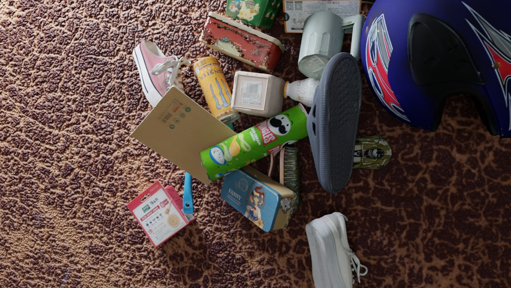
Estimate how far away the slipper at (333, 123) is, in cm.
69.1
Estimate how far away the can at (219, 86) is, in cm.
80.9
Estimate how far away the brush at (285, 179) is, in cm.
78.8
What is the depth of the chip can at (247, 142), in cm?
75.5
